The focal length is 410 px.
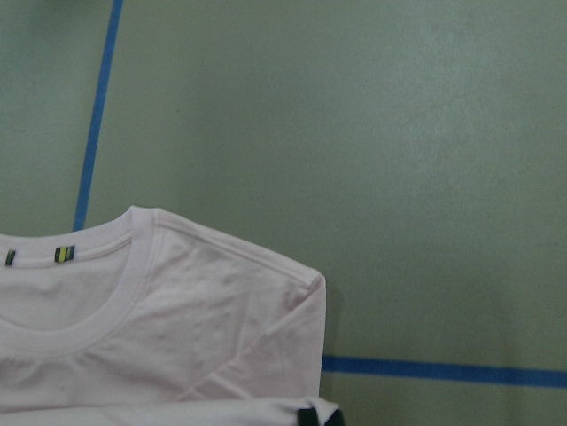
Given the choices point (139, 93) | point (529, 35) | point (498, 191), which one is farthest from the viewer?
point (139, 93)

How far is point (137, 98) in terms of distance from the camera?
13.73 inches

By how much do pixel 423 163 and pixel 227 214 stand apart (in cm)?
14.8

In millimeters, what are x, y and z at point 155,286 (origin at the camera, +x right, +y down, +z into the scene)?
(-96, 55, 304)

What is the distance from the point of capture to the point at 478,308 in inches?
10.40

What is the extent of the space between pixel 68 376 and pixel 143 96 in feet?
0.744

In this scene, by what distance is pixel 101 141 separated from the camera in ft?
1.128

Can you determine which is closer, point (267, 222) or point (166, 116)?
point (267, 222)

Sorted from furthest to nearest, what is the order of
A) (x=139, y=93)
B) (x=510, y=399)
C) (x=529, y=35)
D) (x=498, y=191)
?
(x=139, y=93), (x=529, y=35), (x=498, y=191), (x=510, y=399)

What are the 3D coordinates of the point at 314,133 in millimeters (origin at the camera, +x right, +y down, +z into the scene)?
(23, -60, 314)

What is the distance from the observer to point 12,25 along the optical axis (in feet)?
1.297

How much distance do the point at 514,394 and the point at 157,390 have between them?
0.231 metres

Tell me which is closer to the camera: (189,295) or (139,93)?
(189,295)

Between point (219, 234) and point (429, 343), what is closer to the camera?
point (429, 343)

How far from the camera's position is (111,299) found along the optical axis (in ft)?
1.008

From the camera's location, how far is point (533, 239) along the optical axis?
26.9 cm

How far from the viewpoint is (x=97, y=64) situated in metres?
0.365

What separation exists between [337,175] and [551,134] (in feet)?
0.494

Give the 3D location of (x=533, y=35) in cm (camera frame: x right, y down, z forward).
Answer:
(18.6, -13.2, 30.5)

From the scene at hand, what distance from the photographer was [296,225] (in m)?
0.298

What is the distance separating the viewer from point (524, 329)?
25.7cm

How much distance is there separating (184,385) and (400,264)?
0.170 meters
